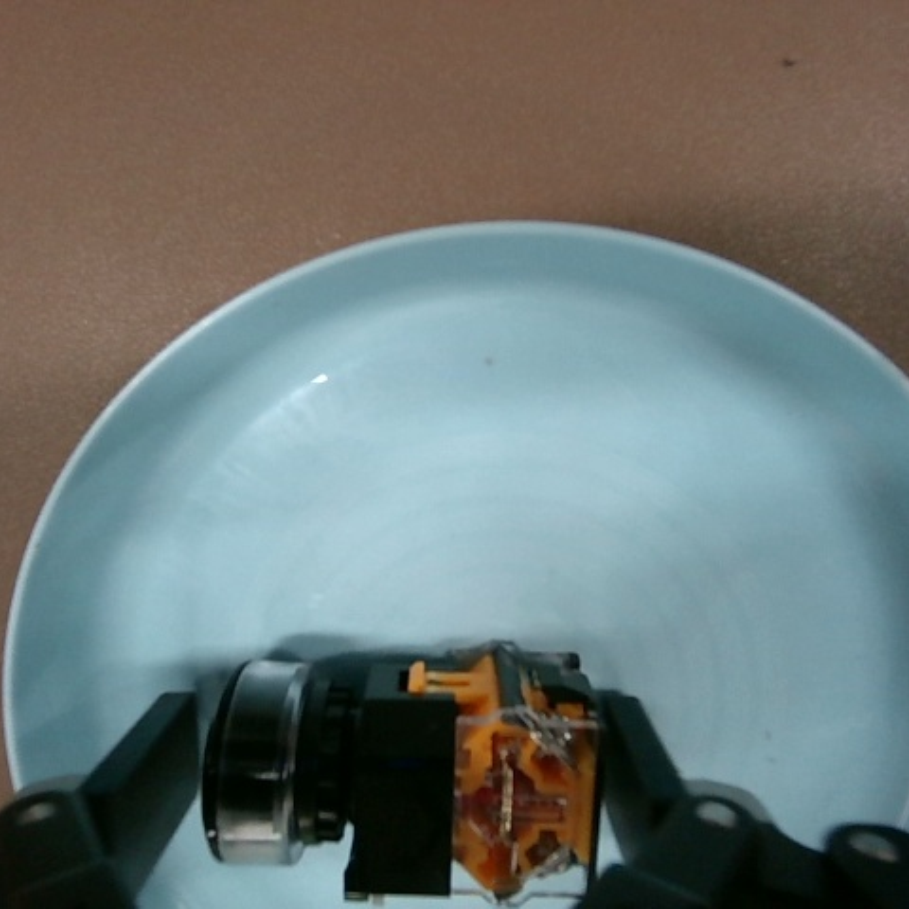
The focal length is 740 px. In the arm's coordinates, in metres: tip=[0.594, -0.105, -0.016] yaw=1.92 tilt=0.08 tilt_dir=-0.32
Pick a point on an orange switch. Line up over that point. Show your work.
Orange switch: pixel (476, 796)
Going straight down, the gripper lands at: (399, 739)
Error right in the picture ≈ 0.018 m
Error up in the picture ≈ 0.012 m (measured in the arm's xy plane; from this camera angle, the point appears below the landing spot)
Picture right, in the arm's axes = (cos(yaw), sin(yaw)) = (cos(1.92), sin(1.92)) = (-0.342, 0.940)
Picture up, in the arm's axes = (-sin(yaw), cos(yaw)) = (-0.940, -0.342)
Move = error right × picture right + error up × picture up = 0.018 × (-0.342, 0.940) + 0.012 × (-0.940, -0.342) = (-0.017, 0.013) m
New position = tip + move = (0.594, -0.105) + (-0.017, 0.013) = (0.577, -0.092) m
Length of the move = √((-0.017)² + 0.013²) = 0.021 m
Already lined up (within 0.02 m)? 0.021 ≥ 0.02, so no
